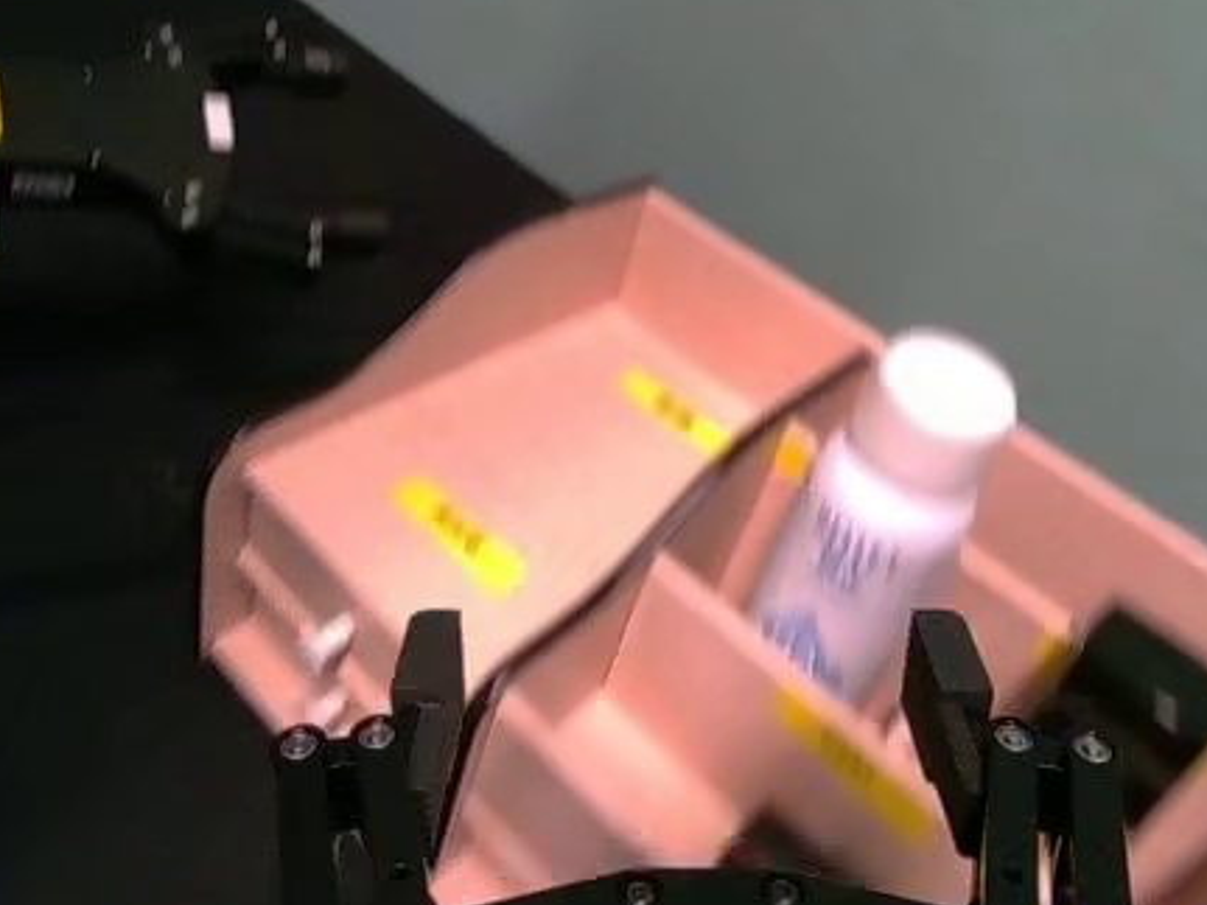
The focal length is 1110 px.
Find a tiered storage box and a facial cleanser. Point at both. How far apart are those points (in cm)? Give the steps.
Tiered storage box: at (539, 432), depth ≈ 37.6 cm
Facial cleanser: at (891, 502), depth ≈ 26.8 cm
Difference across the image ≈ 9.5 cm
Depth difference = 37.6 - 26.8 = 10.8 cm
Distance = √(difference across the image² + depth difference²) = √(9.5² + 10.8²) = 14.4 cm
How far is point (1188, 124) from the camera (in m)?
0.448
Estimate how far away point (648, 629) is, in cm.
31.9
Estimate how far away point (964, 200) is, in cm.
52.3
